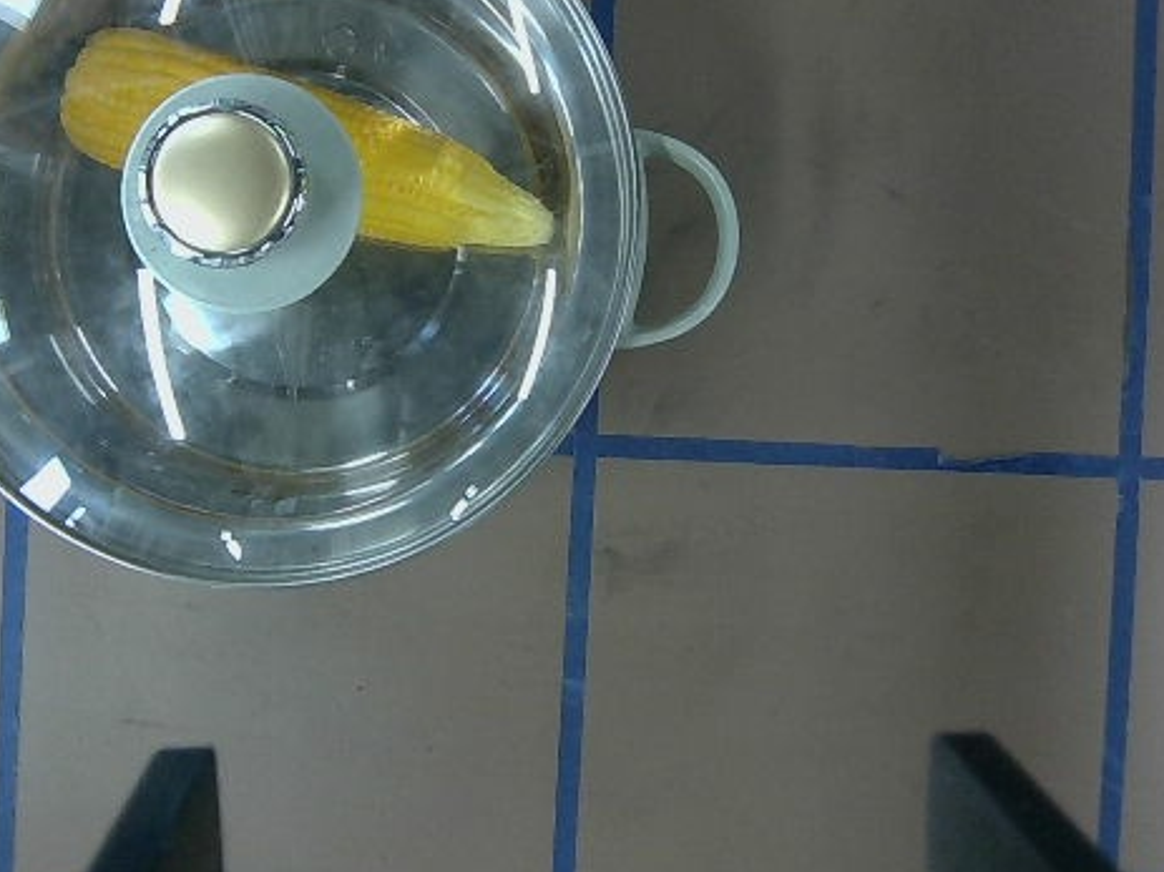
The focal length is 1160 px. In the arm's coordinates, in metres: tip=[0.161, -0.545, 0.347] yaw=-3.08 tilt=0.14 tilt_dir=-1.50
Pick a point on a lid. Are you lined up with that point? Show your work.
Lid: pixel (257, 182)
Spot straight below the gripper: (511, 507)
Error right in the picture ≈ -0.070 m
Error up in the picture ≈ 0.107 m
Picture right, in the arm's axes = (cos(yaw), sin(yaw)) = (cos(-3.08), sin(-3.08)) = (-0.998, -0.062)
Picture up, in the arm's axes = (-sin(yaw), cos(yaw)) = (0.062, -0.998)
Move = error right × picture right + error up × picture up = -0.070 × (-0.998, -0.062) + 0.107 × (0.062, -0.998) = (0.076, -0.102) m
New position = tip + move = (0.161, -0.545) + (0.076, -0.102) = (0.237, -0.647) m
Length of the move = √(0.076² + (-0.102)²) = 0.127 m
Lined up (within 0.02 m)? 0.127 ≥ 0.02, so no
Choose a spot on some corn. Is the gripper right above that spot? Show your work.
Corn: pixel (431, 194)
Spot straight below the gripper: (511, 507)
Error right in the picture ≈ -0.029 m
Error up in the picture ≈ 0.122 m
Picture right, in the arm's axes = (cos(yaw), sin(yaw)) = (cos(-3.08), sin(-3.08)) = (-0.998, -0.062)
Picture up, in the arm's axes = (-sin(yaw), cos(yaw)) = (0.062, -0.998)
Move = error right × picture right + error up × picture up = -0.029 × (-0.998, -0.062) + 0.122 × (0.062, -0.998) = (0.037, -0.120) m
New position = tip + move = (0.161, -0.545) + (0.037, -0.120) = (0.198, -0.665) m
Length of the move = √(0.037² + (-0.120)²) = 0.126 m
Lined up (within 0.02 m)? 0.126 ≥ 0.02, so no
